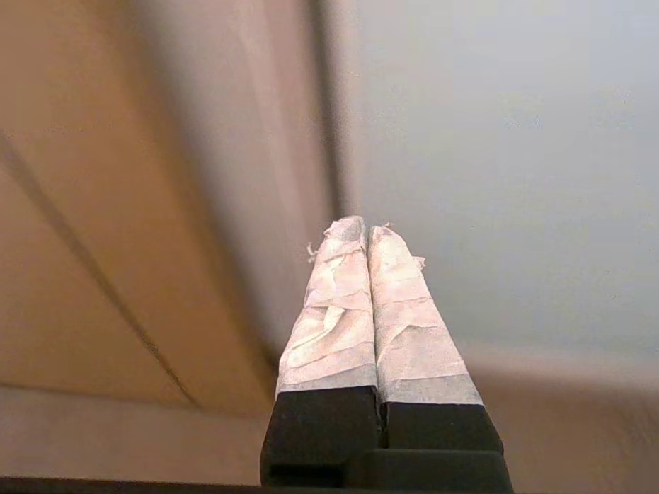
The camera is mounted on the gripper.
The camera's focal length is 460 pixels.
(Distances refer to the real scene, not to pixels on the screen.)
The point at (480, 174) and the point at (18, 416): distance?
about 967 mm
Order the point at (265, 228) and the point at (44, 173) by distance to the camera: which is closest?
the point at (44, 173)
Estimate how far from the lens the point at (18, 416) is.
about 890 mm
